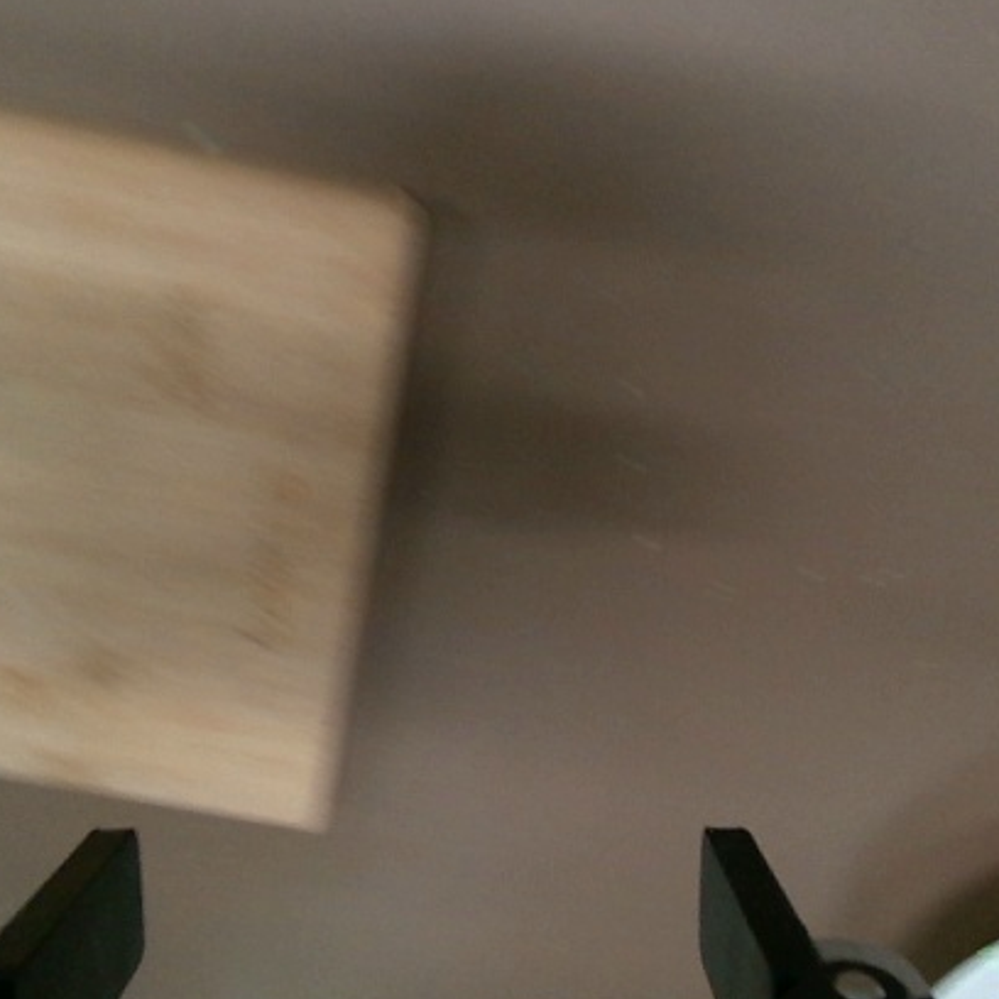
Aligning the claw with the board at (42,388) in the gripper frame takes 11.7 centimeters to the left and 8.2 centimeters up.
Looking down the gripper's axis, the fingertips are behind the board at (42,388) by 11.6 centimeters.
